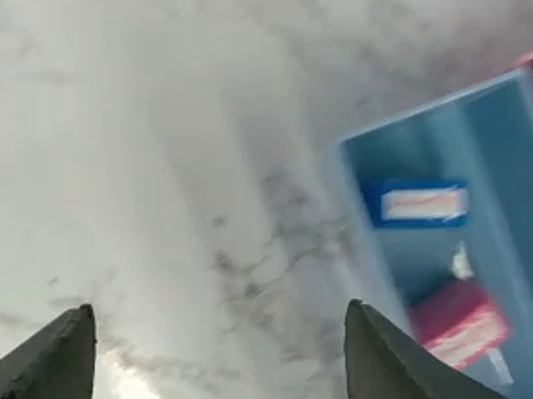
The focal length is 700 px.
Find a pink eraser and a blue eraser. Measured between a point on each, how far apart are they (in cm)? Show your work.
Pink eraser: pixel (460, 322), depth ≈ 27.1 cm
Blue eraser: pixel (401, 204), depth ≈ 26.8 cm
Gap across the image ≈ 5.1 cm
Depth gap = 27.1 - 26.8 = 0.3 cm
Total distance = √(gap across the image² + depth gap²) = √(5.1² + 0.3²) = 5.1 cm
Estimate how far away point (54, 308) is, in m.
0.318
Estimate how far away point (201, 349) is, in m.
0.321
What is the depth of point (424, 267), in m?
0.321
